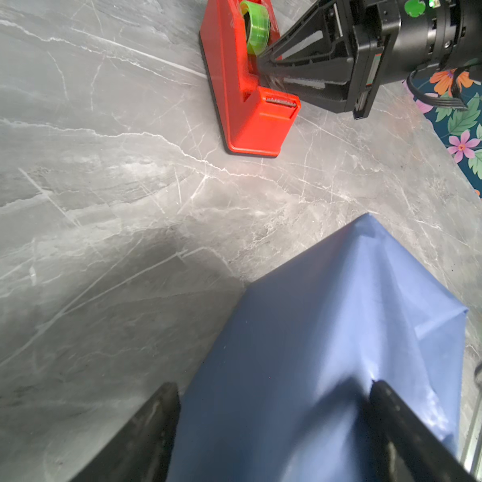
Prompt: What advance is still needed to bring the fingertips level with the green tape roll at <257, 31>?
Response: 9.6 inches

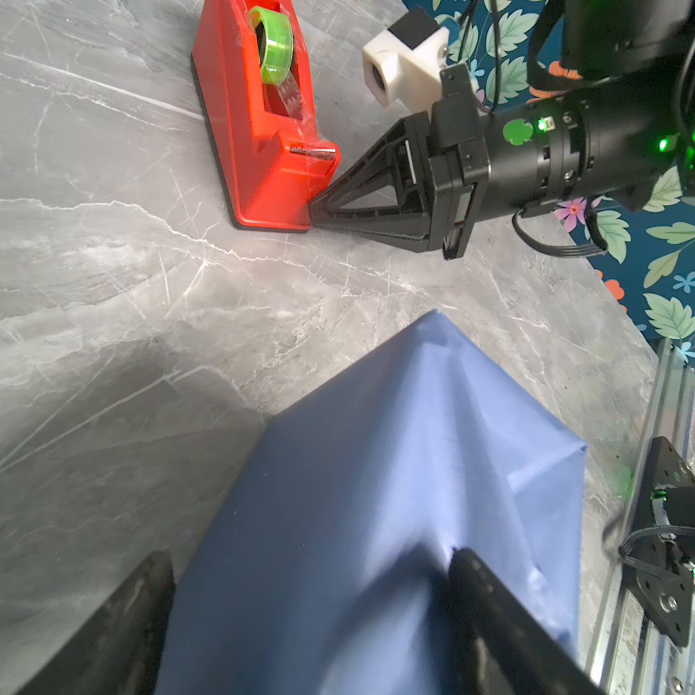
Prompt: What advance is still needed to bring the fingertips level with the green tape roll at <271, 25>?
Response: 9.7 inches

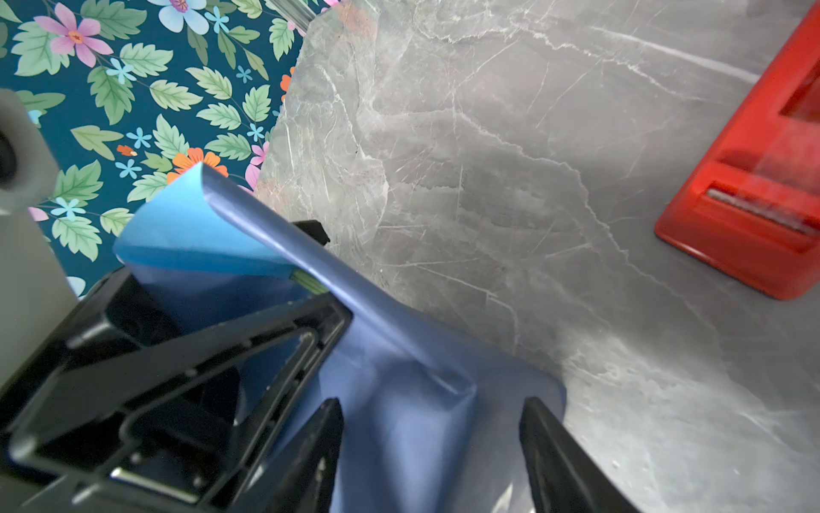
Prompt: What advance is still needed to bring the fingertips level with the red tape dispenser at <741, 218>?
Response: 1.5 inches

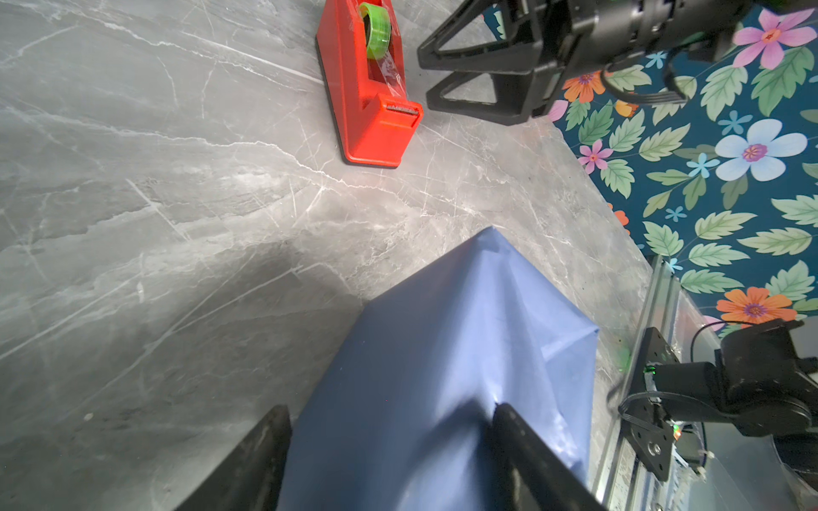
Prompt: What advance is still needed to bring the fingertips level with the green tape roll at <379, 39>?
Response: 9.7 inches

